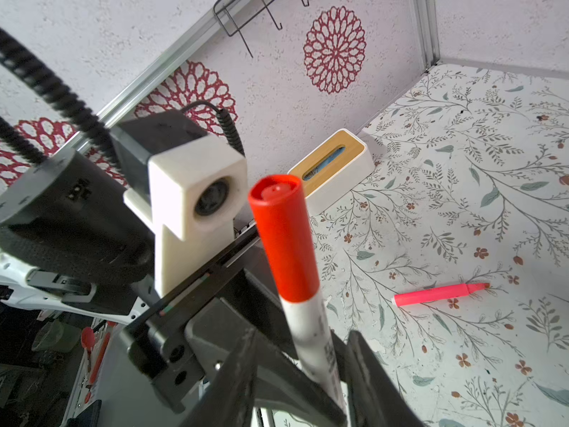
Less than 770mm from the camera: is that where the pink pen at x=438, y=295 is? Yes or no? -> Yes
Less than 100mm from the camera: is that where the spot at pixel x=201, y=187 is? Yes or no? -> Yes
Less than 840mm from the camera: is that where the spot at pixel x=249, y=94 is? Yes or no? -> Yes
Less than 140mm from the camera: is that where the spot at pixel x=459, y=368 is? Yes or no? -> No
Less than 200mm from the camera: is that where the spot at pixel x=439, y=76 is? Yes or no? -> No
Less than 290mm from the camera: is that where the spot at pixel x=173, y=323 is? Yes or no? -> Yes
